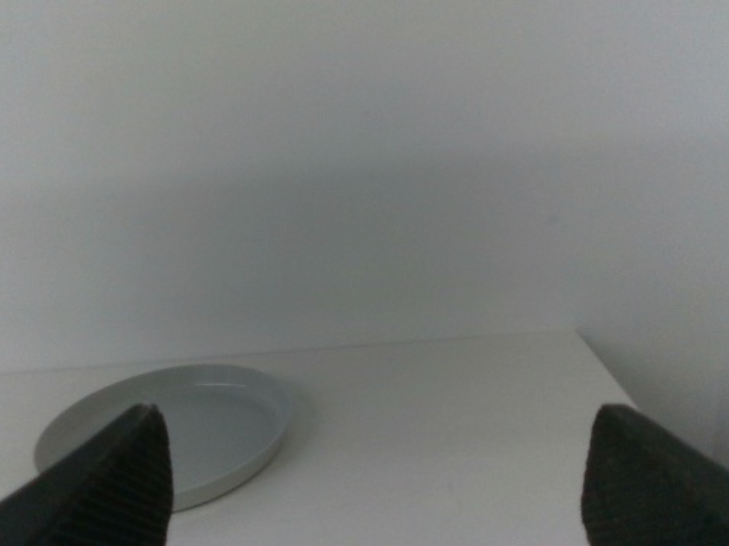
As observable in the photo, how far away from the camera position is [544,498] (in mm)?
443

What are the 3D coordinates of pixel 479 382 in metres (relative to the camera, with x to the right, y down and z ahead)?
(0.097, 0.094, 0.589)

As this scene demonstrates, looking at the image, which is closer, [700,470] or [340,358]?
[700,470]

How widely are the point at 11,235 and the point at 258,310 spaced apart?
0.774 feet

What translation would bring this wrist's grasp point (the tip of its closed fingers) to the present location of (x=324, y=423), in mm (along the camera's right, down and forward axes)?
(-34, 86, 414)

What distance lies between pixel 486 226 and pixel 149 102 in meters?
0.32

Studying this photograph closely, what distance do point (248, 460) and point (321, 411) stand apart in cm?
10.0

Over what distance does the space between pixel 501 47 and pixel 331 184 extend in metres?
0.19

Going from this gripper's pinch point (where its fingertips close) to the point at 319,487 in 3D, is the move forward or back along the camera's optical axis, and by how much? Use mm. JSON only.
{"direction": "forward", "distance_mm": 340}

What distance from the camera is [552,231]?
648 mm

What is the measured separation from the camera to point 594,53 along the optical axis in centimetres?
59.5

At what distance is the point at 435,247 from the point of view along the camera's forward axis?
2.134 feet

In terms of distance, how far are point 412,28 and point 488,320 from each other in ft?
0.93

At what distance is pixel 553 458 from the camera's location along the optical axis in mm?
484

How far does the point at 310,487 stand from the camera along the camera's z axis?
1.507ft

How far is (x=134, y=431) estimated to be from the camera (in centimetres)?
10.1

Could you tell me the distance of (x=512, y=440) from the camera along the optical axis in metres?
0.51

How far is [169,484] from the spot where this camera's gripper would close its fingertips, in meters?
0.04

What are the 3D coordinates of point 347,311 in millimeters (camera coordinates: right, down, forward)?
(-17, 38, 671)

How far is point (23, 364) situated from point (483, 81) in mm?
512

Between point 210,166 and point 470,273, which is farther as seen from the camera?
point 470,273

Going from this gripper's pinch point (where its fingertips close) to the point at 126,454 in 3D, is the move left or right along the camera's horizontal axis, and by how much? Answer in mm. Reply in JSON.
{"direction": "left", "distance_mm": 36}

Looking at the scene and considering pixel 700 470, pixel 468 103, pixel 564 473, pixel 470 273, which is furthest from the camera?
pixel 470 273

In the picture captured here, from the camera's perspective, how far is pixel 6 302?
2.123 feet

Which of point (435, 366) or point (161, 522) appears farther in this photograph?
point (435, 366)

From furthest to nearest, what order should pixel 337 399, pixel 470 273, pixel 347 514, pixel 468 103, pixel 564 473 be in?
1. pixel 470 273
2. pixel 468 103
3. pixel 337 399
4. pixel 564 473
5. pixel 347 514

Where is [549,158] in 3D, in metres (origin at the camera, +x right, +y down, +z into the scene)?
(0.166, -0.103, 0.625)
